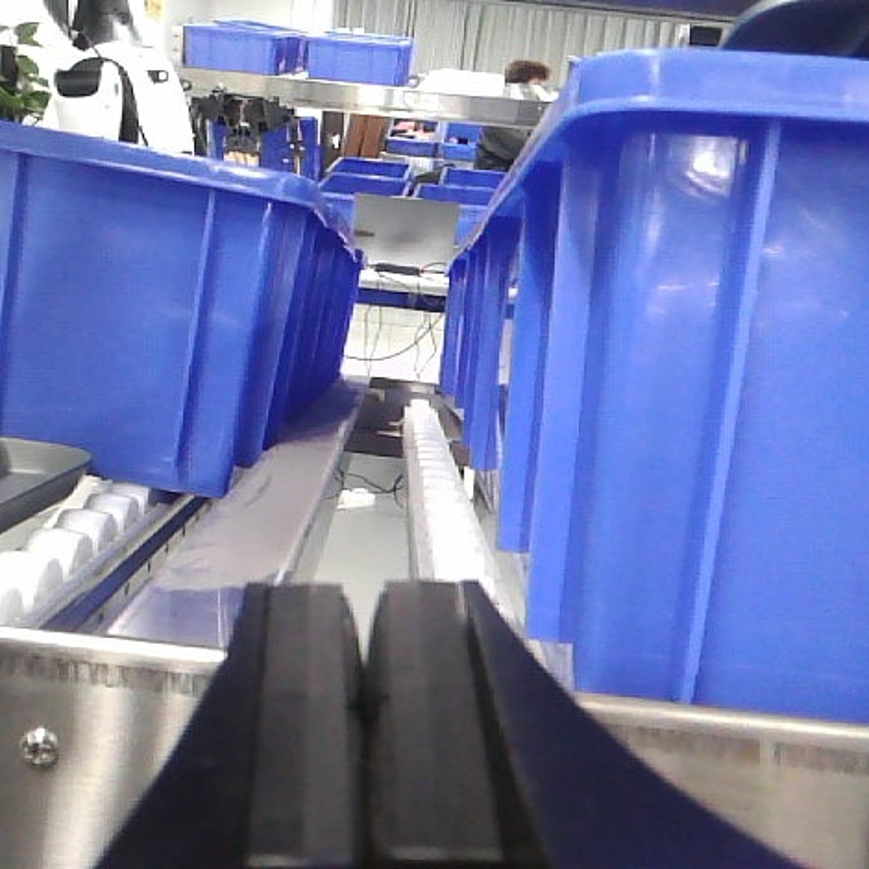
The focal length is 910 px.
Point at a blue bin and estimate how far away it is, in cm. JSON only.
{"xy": [80, 291], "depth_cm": 46.9}
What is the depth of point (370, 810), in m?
0.07
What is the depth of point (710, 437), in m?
0.23
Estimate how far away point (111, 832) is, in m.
0.21
